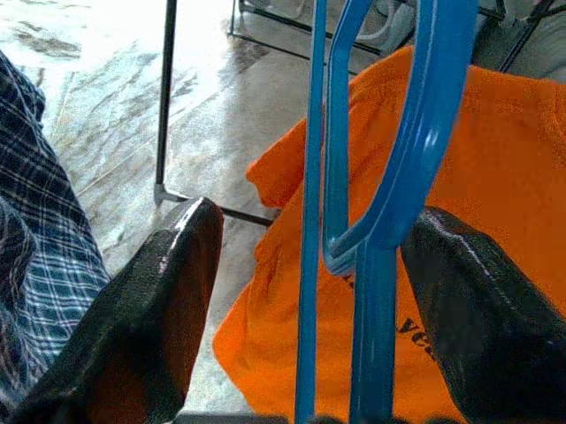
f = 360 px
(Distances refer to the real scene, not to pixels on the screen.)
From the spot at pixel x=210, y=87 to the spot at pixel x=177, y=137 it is 20cm.
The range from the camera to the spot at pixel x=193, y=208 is 9cm.
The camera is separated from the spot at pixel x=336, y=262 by 9cm.
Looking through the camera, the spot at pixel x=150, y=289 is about 6cm away.
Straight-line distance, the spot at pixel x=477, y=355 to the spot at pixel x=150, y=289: 6cm.
